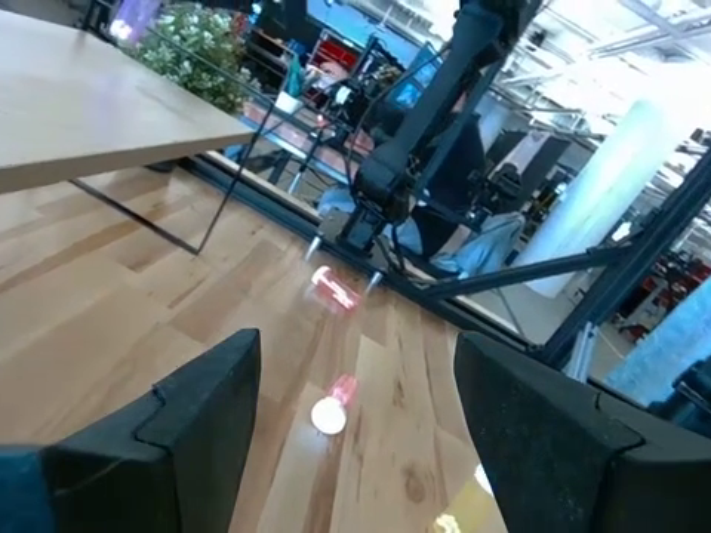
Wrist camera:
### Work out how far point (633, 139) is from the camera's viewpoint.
3815 millimeters.

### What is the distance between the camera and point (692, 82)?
3736 millimeters.

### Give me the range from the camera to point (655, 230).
683 millimeters.

